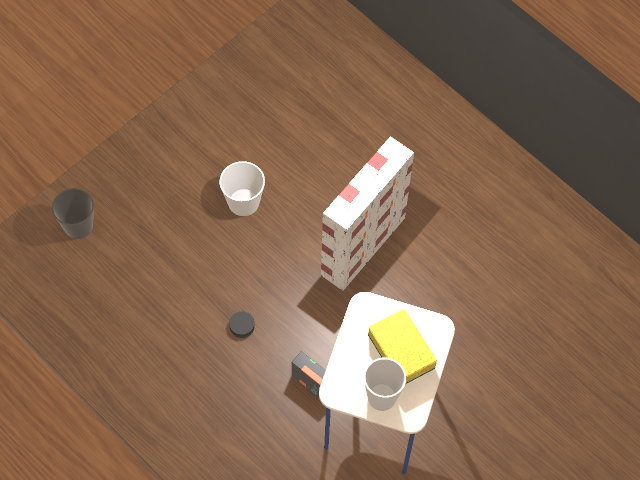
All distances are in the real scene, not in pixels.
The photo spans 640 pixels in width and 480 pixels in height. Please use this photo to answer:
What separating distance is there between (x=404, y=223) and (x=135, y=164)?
55.3 cm

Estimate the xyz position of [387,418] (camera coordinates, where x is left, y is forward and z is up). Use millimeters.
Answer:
(-111, 2428, -295)

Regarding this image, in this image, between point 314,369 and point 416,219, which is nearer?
point 314,369

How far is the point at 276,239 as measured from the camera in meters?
2.89

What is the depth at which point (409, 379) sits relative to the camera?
8.014 ft

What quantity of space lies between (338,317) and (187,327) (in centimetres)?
28.9

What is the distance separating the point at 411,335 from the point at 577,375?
46.6 cm

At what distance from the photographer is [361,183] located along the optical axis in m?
2.64

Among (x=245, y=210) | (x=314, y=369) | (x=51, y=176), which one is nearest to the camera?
(x=314, y=369)

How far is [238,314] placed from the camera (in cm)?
279.4

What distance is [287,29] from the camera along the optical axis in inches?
122.18

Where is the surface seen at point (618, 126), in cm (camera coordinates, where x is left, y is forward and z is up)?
(-54.0, 266.3, 20.6)

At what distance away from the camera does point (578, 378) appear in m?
2.77

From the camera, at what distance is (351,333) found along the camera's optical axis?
2494mm

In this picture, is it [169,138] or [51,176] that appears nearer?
[169,138]

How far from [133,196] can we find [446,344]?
30.53 inches

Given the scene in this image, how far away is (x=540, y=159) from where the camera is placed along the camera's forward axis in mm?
2963
